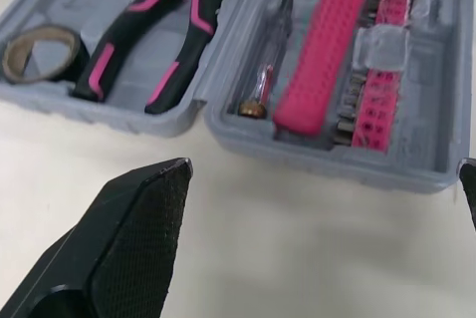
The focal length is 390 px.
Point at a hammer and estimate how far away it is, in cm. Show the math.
Location: (329, 42)
Opposite edges: (316, 7), (356, 21)
Apparent span = sqrt((356 - 316)^2 + (21 - 7)^2) = 42 px
Real span: about 2.2 cm
Depth = focal length * real span / apparent span = 390 * 2.2 / 42 = 20.4 cm
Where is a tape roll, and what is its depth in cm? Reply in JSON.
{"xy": [38, 59], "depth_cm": 20.9}
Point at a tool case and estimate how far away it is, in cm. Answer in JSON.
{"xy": [454, 21], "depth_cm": 21.6}
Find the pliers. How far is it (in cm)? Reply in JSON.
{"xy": [204, 10], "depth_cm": 21.7}
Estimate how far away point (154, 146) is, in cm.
19.3
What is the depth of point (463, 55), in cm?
20.0
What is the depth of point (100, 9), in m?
0.23
